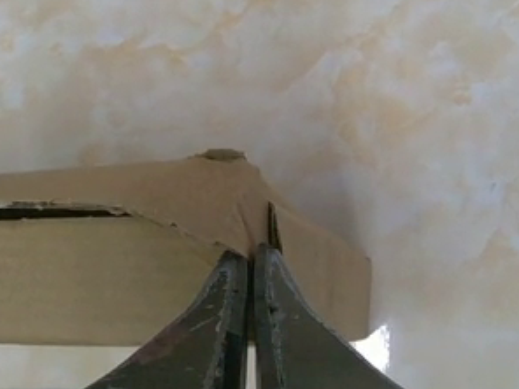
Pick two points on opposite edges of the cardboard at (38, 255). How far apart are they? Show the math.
True span: about 4.1 cm
Edges: (37, 175), (41, 343)
Apparent span = sqrt((41 - 37)^2 + (343 - 175)^2) = 168 px
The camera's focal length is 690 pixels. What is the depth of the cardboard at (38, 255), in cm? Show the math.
Distance = focal length * true span / apparent span = 690 * 4.1 / 168 = 16.8 cm
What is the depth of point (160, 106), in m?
0.310
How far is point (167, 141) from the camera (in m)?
0.307
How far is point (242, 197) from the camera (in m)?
0.155
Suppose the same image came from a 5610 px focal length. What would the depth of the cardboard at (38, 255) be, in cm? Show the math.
Distance = focal length * true span / apparent span = 5610 * 4.1 / 168 = 136.9 cm
